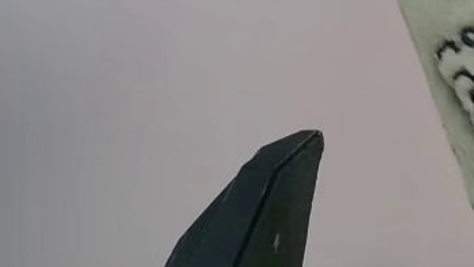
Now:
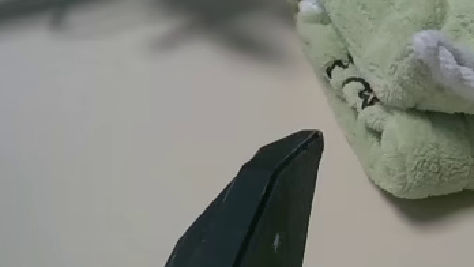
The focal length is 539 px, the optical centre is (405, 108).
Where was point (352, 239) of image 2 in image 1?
[383, 97]
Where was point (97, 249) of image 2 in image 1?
[178, 61]
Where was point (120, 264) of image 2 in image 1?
[194, 75]
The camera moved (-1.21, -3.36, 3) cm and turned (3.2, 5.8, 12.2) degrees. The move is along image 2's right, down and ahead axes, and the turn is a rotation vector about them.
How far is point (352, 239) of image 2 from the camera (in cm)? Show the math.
Match in image 1: (383, 97)
Lens distortion: small
Corrected for the turn = (383, 97) rotated by (-3.2, -5.8, -12.2) degrees = (330, 138)
Disparity in y = 138 − 239 = -101 px
Pixels from centre = 138 − 108 = 30 px
Depth = (focal length × move down − pixels from centre × move ahead) ÷ disparity = (539 × (-3.36) − 30 × 3) ÷ (-101) = (-1811.04 − 90) ÷ (-101) = -1901.04 ÷ (-101) = 18.8 cm
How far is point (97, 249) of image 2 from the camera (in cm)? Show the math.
Match in image 1: (178, 61)
Lens distortion: small
Corrected for the turn = (178, 61) rotated by (-3.2, -5.8, -12.2) degrees = (109, 147)
Disparity in y = 147 − 249 = -102 px
Pixels from centre = 147 − 108 = 39 px
Depth = (focal length × move down − pixels from centre × move ahead) ÷ disparity = (539 × (-3.36) − 39 × 3) ÷ (-102) = (-1811.04 − 117) ÷ (-102) = -1928.04 ÷ (-102) = 18.9 cm
